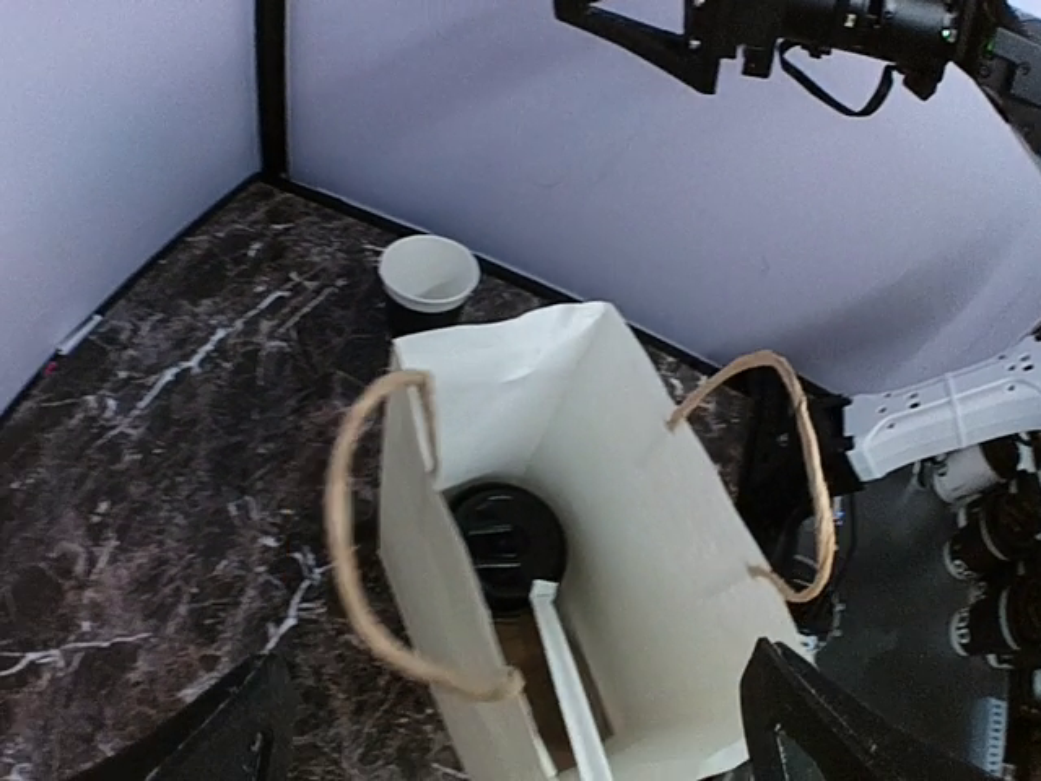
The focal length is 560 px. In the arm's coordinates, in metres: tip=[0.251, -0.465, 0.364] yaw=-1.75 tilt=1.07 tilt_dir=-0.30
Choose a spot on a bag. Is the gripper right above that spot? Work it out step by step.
Bag: at (555, 405)
Where the gripper would land: (422, 734)
Error right in the picture ≈ 0.053 m
Error up in the picture ≈ 0.168 m
Picture right, in the arm's axes = (cos(yaw), sin(yaw)) = (cos(-1.75), sin(-1.75)) = (-0.178, -0.984)
Picture up, in the arm's axes = (-sin(yaw), cos(yaw)) = (0.984, -0.178)
Move = error right · picture right + error up · picture up = 0.053 · (-0.178, -0.984) + 0.168 · (0.984, -0.178) = (0.156, -0.082) m
Goal = tip + move = (0.251, -0.465) + (0.156, -0.082) = (0.407, -0.547) m
Distance to move = √(0.156² + (-0.082)²) = 0.176 m
Lined up (within 0.02 m)? 0.176 ≥ 0.02, so no
